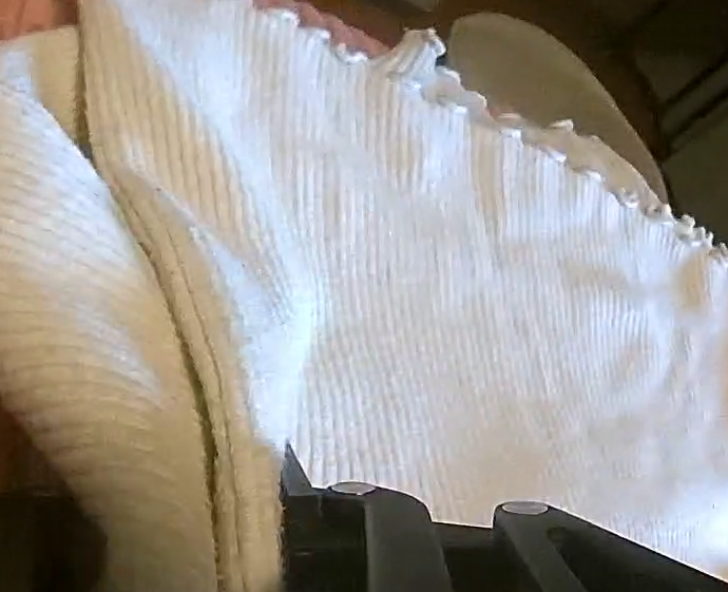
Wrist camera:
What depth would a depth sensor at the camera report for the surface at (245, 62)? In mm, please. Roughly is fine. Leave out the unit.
209
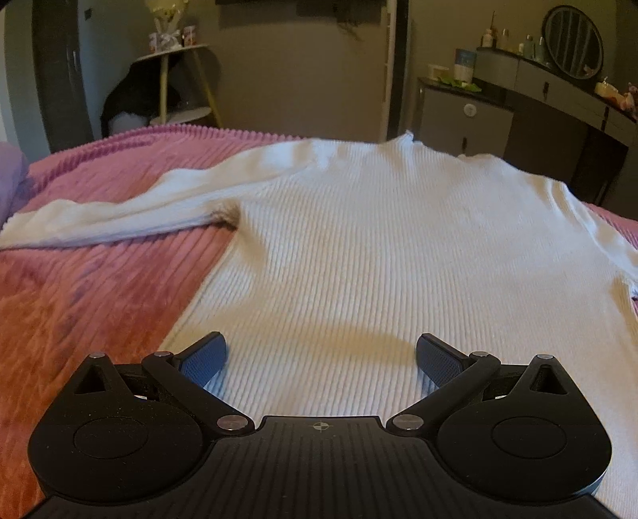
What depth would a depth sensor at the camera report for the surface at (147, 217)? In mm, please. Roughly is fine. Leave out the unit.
238
